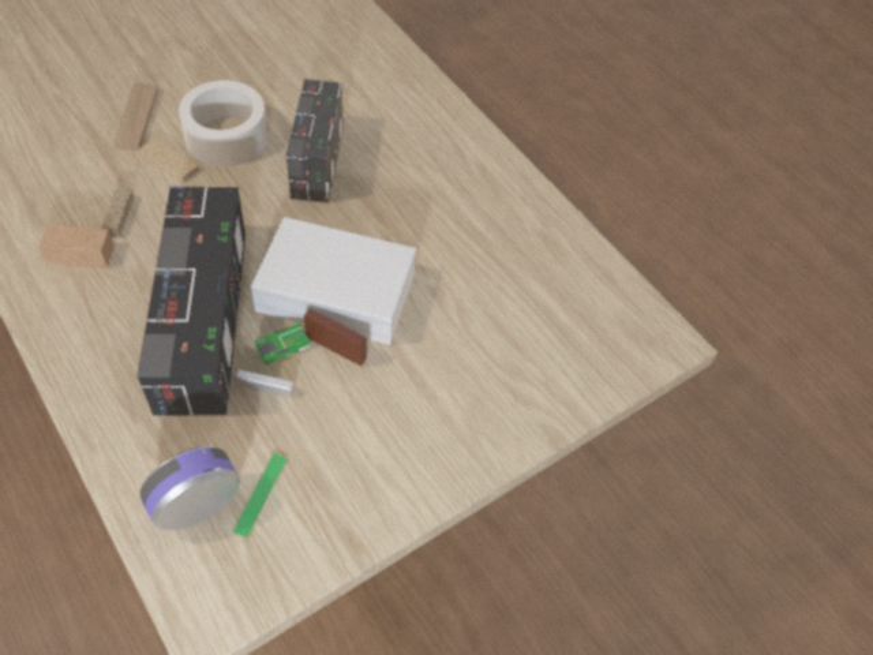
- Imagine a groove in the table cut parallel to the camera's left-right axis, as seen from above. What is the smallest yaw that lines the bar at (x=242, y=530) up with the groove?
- 71 deg
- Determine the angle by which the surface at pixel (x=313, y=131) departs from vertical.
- 90 deg
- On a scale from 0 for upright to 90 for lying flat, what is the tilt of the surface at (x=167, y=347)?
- 90 deg
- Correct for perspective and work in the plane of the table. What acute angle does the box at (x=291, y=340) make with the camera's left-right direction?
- 29 deg
